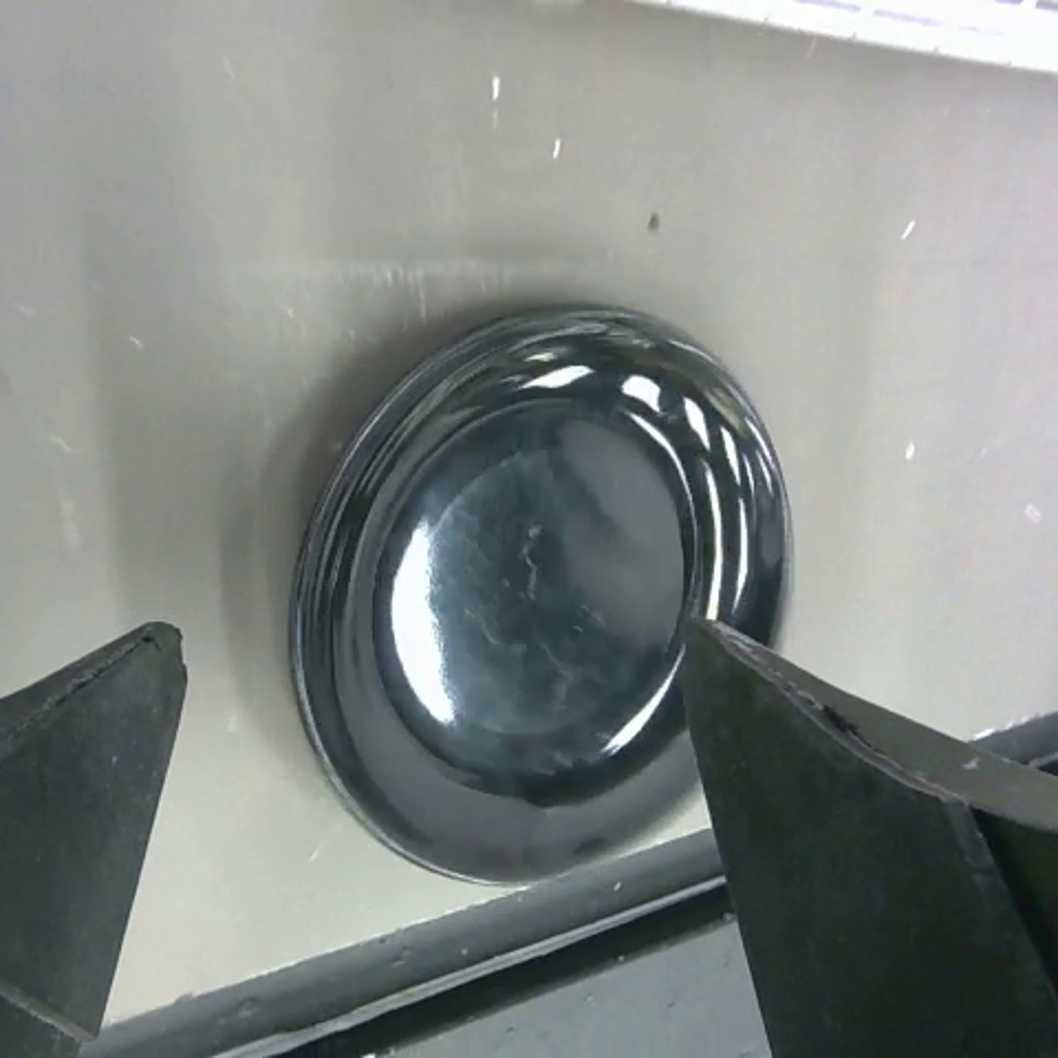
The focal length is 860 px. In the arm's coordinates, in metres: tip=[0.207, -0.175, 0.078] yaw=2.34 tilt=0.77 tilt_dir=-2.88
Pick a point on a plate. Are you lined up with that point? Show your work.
Plate: pixel (545, 583)
Spot straight below the gripper: (332, 571)
Gap right in the image ≈ 0.064 m
Gap up in the image ≈ -0.013 m
Image right, in the arm's axes = (cos(yaw), sin(yaw)) = (cos(2.34), sin(2.34)) = (-0.696, 0.718)
Image up, in the arm's axes = (-sin(yaw), cos(yaw)) = (-0.718, -0.696)
Move = gap right * image right + gap up * image up = 0.064 * (-0.696, 0.718) + (-0.013) * (-0.718, -0.696) = (-0.035, 0.055) m
Goal = tip + move = (0.207, -0.175) + (-0.035, 0.055) = (0.172, -0.120) m
Length of the move = sqrt((-0.035)^2 + 0.055^2) = 0.065 m
Lined up (within 0.02 m)? 0.065 >= 0.02, so no
